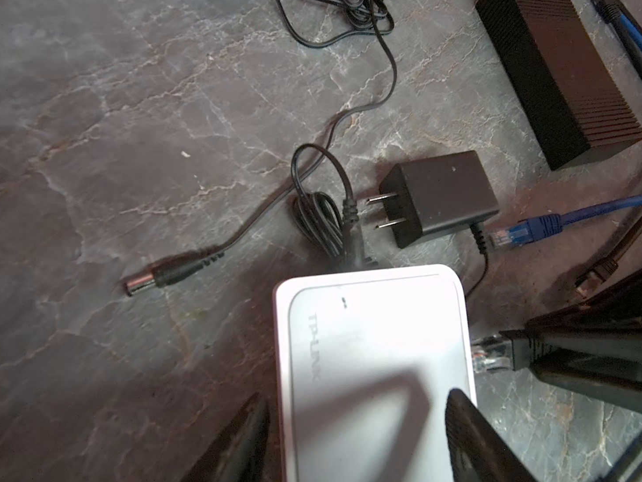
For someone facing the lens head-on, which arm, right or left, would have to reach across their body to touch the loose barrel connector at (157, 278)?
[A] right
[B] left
B
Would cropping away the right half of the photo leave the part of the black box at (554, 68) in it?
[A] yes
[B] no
B
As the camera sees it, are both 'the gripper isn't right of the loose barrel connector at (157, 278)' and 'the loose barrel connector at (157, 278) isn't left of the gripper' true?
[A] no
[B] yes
A
